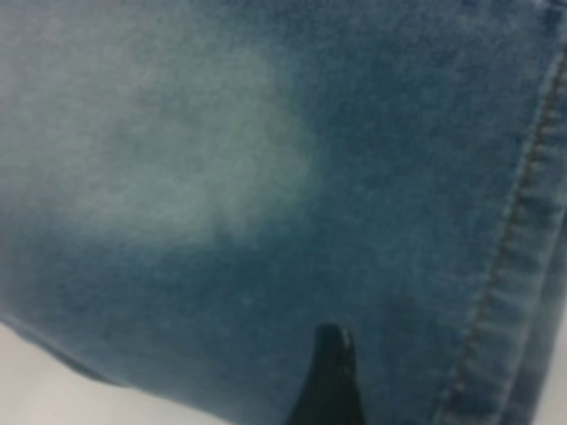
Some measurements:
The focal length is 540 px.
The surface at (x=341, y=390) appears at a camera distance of 3.8 in.
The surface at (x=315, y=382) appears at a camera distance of 3.9 in.
